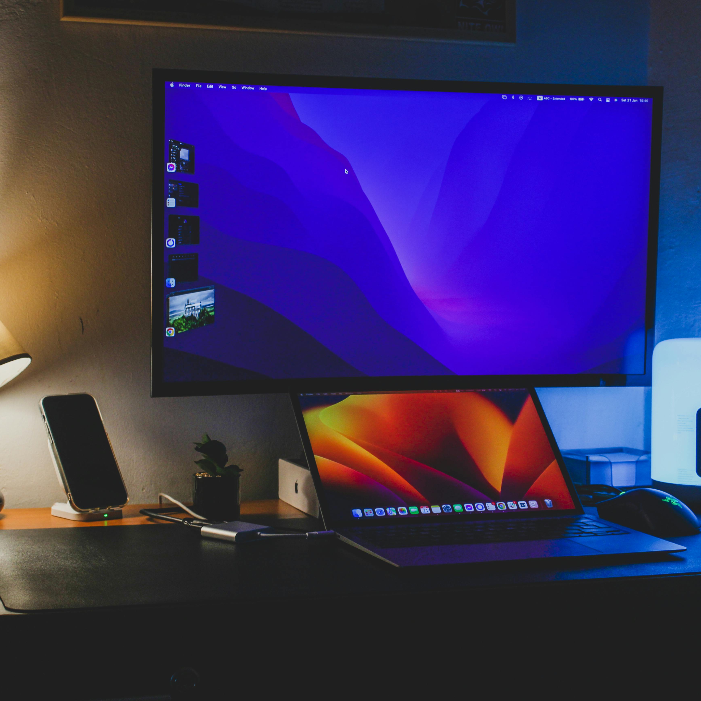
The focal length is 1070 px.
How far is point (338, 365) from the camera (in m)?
1.267
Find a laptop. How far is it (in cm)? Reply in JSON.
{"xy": [449, 479], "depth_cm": 120.2}
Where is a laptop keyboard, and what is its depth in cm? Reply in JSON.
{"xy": [484, 531], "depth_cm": 112.4}
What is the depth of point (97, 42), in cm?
134.8
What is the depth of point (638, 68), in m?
1.528
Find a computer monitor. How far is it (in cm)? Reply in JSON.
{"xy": [400, 234], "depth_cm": 127.1}
